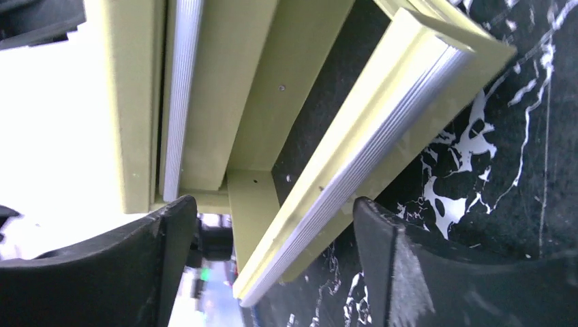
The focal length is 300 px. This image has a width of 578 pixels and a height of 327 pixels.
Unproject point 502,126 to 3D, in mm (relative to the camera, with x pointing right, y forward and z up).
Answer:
(93, 128, 18)

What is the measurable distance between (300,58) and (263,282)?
175mm

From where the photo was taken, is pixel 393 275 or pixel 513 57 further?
pixel 513 57

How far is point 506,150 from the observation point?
0.12 meters

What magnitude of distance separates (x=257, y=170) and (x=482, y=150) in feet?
0.79

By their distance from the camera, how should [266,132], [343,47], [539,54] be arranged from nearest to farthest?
[539,54]
[343,47]
[266,132]

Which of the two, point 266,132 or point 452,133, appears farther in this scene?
point 266,132

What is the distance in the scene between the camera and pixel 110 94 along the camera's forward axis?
0.19 m

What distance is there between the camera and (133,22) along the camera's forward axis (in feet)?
0.51

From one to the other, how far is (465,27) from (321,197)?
8.7 cm

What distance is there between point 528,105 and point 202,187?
0.849 ft

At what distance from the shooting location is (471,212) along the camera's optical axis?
0.14 meters

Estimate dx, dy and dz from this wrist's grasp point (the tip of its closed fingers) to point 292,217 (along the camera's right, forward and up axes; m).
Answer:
(0.010, 0.007, -0.009)

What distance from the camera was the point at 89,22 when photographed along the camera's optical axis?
156 mm

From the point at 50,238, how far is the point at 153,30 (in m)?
0.41

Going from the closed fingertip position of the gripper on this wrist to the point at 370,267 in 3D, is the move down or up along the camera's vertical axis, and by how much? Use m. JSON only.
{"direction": "down", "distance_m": 0.025}

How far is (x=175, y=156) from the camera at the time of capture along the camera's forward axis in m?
0.24

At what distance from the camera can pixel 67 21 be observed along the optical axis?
22.7cm

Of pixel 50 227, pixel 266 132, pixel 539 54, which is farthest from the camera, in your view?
pixel 50 227

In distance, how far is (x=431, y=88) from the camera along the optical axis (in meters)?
0.10

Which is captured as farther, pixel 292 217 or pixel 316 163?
pixel 292 217

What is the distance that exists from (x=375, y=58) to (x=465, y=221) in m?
0.09

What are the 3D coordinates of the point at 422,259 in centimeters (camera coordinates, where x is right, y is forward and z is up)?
(3.4, 7.6, -2.4)

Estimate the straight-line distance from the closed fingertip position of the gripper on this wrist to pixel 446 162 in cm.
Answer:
9.1

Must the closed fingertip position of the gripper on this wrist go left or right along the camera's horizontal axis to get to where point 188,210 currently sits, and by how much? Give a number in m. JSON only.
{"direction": "left", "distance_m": 0.039}

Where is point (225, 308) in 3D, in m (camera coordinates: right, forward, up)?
(-0.134, 0.619, -0.298)

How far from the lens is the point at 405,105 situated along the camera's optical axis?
0.10 meters
